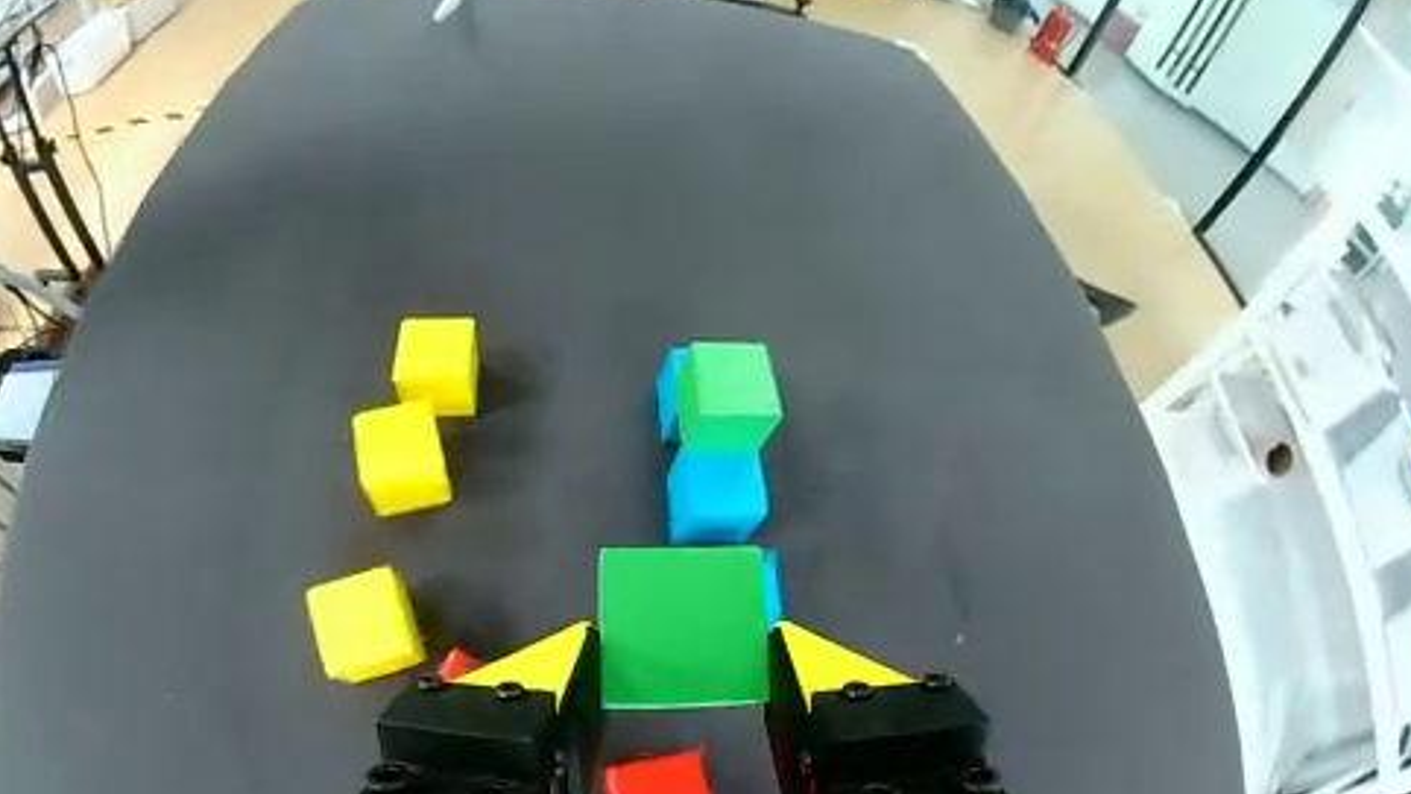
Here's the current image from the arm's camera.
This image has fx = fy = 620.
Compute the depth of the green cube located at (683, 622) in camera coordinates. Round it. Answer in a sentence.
The camera is separated from the green cube located at (683, 622) by 11 centimetres.
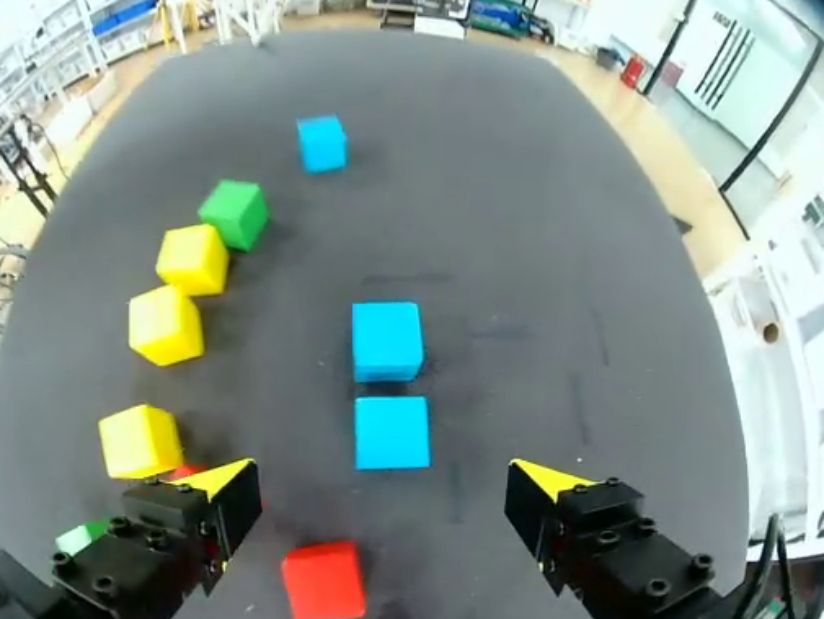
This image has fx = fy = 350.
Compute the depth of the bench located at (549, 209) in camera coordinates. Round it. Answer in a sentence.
The camera is separated from the bench located at (549, 209) by 24 centimetres.
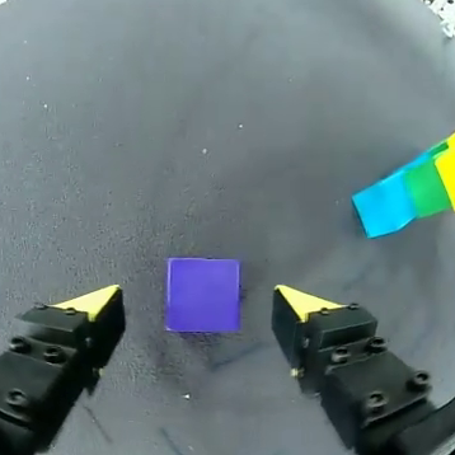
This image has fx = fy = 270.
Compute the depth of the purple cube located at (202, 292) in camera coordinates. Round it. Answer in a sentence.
The camera is separated from the purple cube located at (202, 292) by 10 centimetres.
